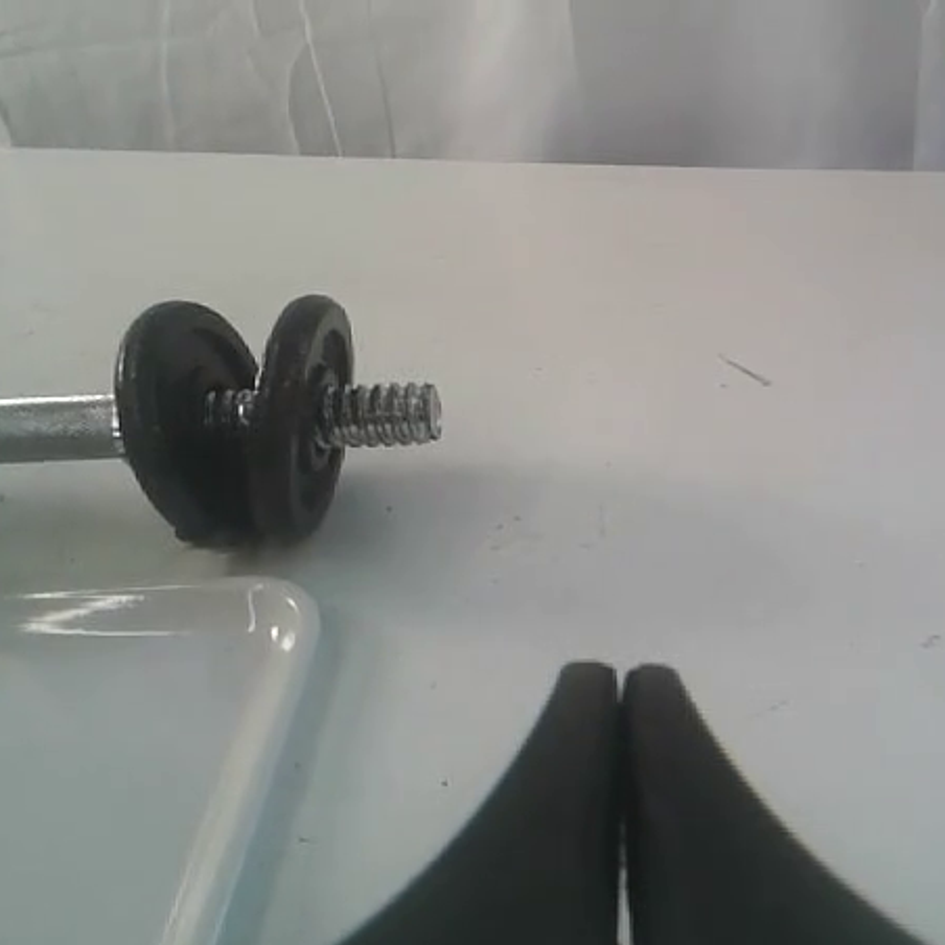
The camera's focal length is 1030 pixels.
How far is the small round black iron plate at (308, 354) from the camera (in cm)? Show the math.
Actual size ≈ 8.8 cm
Edges: (285, 542), (313, 295)
Size in pixels = sqrt((313 - 285)^2 + (542 - 295)^2) = 249 px
Distance = focal length * actual size / size in pixels = 1030 * 8.8 / 249 = 36.4 cm
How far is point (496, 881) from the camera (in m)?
0.067
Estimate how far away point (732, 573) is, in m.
0.370
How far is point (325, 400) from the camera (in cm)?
36.1
